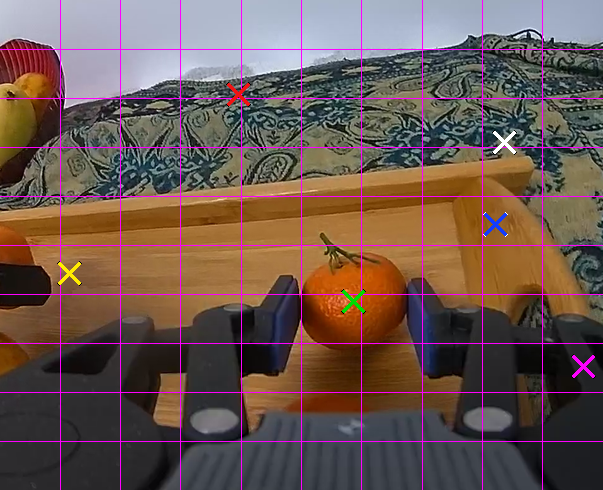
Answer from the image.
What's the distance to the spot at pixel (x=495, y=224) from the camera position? 0.188m
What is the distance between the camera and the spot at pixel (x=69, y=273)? 0.256m
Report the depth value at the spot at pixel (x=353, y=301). 0.135m
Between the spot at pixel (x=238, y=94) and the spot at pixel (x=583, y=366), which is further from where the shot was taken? The spot at pixel (x=238, y=94)
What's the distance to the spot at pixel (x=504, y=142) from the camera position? 0.269m
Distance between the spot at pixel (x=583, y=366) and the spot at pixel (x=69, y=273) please 0.264m
